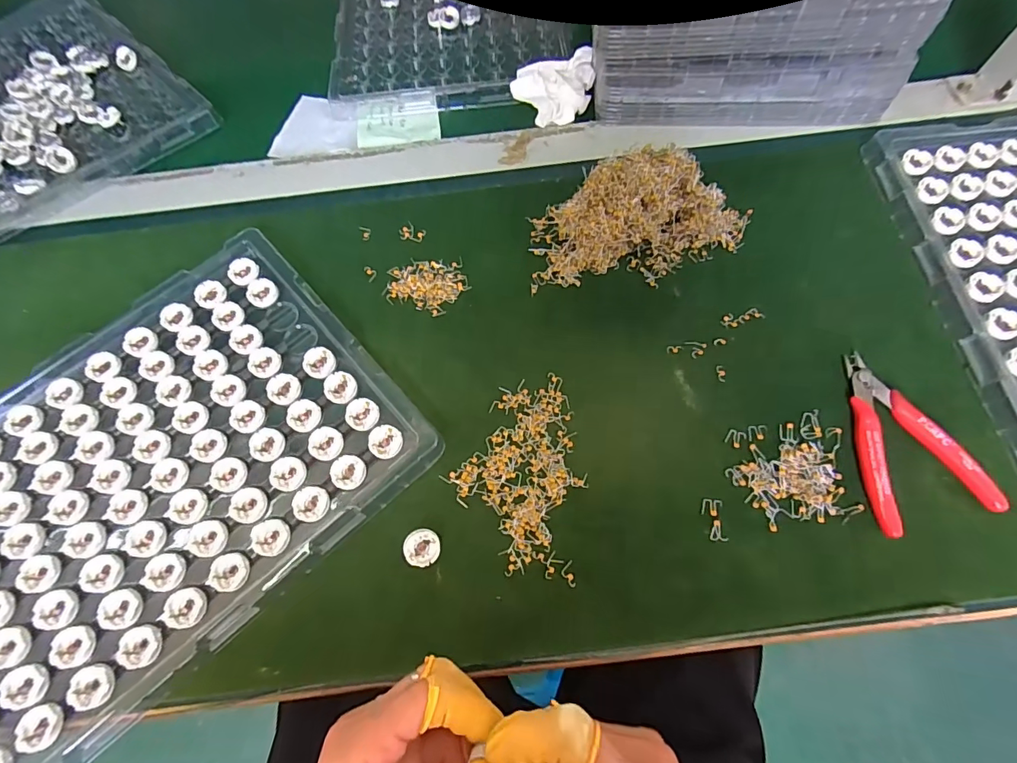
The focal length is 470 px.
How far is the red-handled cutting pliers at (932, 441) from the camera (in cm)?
32.0
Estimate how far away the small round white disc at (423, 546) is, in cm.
30.6
